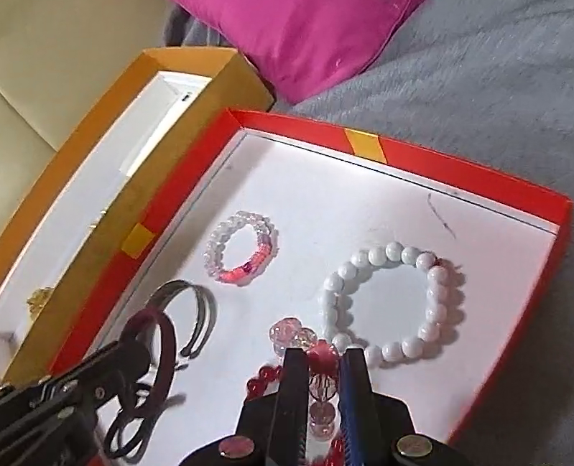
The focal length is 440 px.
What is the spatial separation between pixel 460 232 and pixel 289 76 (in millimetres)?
204

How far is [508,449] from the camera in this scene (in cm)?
14.7

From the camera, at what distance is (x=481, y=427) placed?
0.519 feet

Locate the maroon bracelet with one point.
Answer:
[164,357]

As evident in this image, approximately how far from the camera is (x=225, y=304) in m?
0.266

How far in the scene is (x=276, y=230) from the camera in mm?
277

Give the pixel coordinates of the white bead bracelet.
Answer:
(390,307)

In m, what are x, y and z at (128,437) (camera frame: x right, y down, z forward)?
(-0.107, 0.133, 0.257)

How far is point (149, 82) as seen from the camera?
1.536 ft

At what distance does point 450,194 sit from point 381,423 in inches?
6.59

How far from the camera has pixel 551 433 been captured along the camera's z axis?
14.2 cm

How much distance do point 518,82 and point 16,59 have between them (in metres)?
0.552

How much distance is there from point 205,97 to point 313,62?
0.294 feet

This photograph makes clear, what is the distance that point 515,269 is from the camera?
0.601 feet

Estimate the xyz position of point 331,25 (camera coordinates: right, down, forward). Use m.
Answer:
(0.033, -0.166, 0.325)

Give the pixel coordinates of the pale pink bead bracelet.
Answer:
(322, 386)

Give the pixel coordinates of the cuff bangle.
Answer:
(192, 307)

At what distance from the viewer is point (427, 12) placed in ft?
1.063

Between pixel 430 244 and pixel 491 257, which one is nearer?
pixel 491 257

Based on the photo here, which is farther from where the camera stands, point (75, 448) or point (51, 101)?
point (51, 101)

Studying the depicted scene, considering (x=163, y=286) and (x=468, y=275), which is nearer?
(x=468, y=275)
